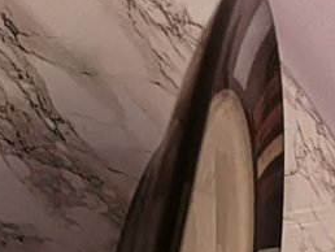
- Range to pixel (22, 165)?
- 0.193 m
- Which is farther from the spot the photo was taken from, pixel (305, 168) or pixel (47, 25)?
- Pixel (305, 168)
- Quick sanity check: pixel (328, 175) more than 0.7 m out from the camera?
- No
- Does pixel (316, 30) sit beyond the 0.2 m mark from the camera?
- Yes
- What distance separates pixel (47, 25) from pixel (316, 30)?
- 0.273 m
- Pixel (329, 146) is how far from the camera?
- 0.447 m
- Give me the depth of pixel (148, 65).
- 0.274 m
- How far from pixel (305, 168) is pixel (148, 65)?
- 0.196 m
